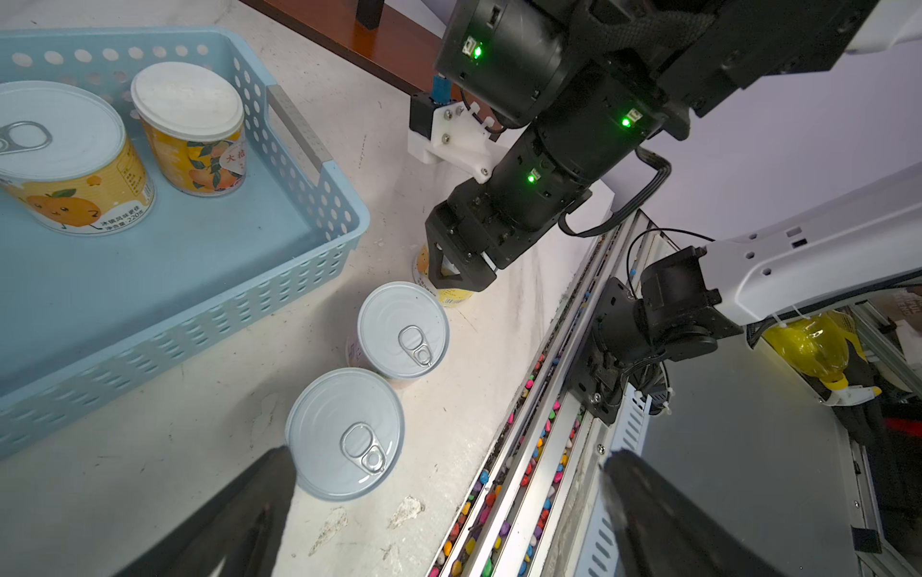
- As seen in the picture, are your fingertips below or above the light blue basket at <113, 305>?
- Below.
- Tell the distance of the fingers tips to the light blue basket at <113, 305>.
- 28.3 cm.
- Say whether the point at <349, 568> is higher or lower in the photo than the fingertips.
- Lower.
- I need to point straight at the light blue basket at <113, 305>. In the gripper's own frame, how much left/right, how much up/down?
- 24.4 cm left, 3.0 cm down.
